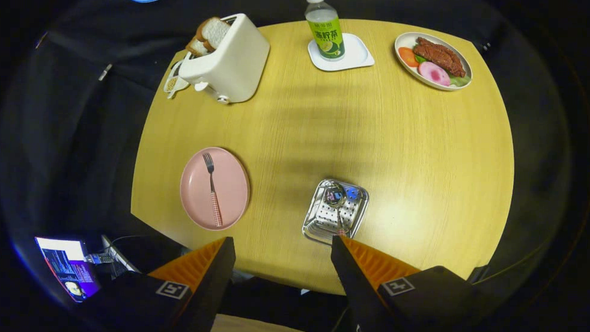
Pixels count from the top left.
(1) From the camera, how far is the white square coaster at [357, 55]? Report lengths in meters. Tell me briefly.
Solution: From the viewpoint of this photo, the white square coaster at [357, 55] is 0.377 m away.
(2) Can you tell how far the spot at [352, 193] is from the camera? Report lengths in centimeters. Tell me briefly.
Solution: The spot at [352, 193] is at a depth of 32.9 cm.
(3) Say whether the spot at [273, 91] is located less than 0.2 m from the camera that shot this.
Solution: no
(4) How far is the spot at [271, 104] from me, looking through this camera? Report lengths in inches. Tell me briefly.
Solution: The distance between the lens and the spot at [271, 104] is 17.0 in.
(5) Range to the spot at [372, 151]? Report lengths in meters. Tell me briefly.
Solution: The spot at [372, 151] is at a depth of 0.348 m.
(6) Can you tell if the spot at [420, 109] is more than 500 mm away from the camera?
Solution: no
